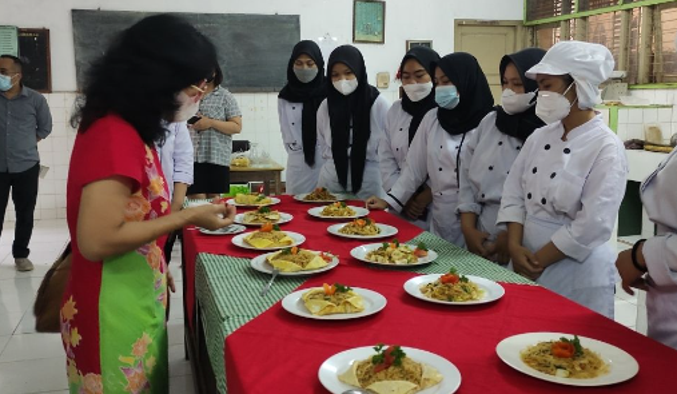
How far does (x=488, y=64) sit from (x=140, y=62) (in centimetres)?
675

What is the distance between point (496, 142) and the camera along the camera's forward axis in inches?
106

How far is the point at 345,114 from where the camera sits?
11.9 ft

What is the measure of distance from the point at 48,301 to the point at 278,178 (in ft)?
13.7

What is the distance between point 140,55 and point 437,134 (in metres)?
1.80

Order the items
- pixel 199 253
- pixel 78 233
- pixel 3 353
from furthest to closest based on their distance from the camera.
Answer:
pixel 3 353 > pixel 199 253 > pixel 78 233

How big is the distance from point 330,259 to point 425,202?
1225 mm

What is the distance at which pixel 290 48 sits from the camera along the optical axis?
6995 mm

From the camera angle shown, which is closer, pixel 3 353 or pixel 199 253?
pixel 199 253

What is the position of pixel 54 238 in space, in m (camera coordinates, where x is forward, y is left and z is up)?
(6.16, 2.89, -0.42)

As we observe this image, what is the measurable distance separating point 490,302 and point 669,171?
1.83 feet

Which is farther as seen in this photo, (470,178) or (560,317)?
(470,178)

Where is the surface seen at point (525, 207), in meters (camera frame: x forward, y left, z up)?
(2.37, -0.72, -0.04)

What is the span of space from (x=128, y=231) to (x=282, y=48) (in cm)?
582

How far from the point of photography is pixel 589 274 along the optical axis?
2.18 meters

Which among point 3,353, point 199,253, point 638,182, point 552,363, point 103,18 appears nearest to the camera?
point 552,363

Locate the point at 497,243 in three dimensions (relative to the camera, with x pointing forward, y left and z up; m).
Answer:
(2.52, -0.65, -0.19)

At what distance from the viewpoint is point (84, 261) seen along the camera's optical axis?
5.05ft

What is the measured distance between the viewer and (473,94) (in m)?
2.92

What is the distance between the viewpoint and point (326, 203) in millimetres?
3229

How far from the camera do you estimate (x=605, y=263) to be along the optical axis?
2.19m

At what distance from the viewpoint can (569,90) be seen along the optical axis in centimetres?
219

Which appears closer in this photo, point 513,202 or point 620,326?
point 620,326
